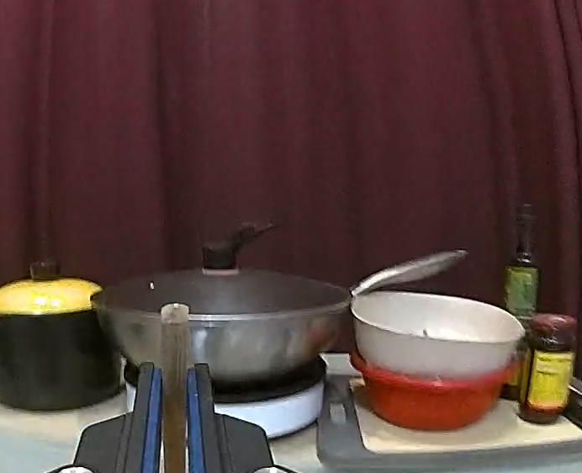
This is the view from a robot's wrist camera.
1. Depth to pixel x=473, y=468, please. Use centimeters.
That's 51.7 cm.
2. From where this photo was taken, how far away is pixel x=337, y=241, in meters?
0.982 m or so.
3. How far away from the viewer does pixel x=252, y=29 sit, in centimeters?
The camera is 94.2 cm from pixel x=252, y=29.
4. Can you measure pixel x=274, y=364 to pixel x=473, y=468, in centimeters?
Around 26.0 cm, point to point.
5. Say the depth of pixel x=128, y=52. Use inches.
About 38.4 in from the camera.
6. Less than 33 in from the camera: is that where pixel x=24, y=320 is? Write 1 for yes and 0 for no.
1
